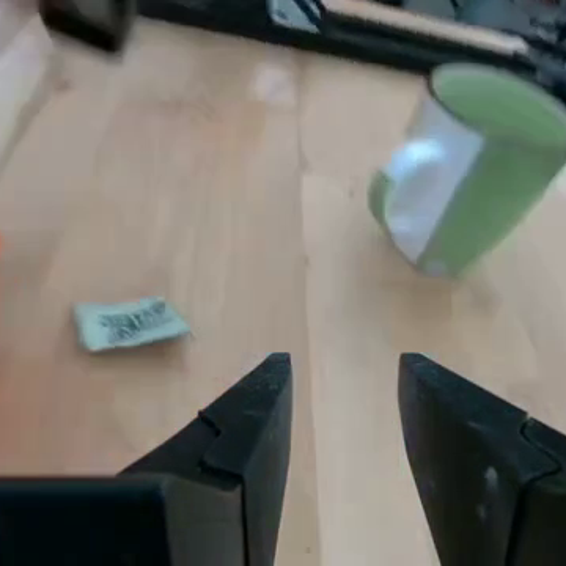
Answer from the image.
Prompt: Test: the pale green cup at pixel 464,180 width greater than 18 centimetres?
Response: no

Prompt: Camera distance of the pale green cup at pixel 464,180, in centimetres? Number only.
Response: 26.6

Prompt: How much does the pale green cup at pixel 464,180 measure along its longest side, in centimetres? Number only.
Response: 11.8

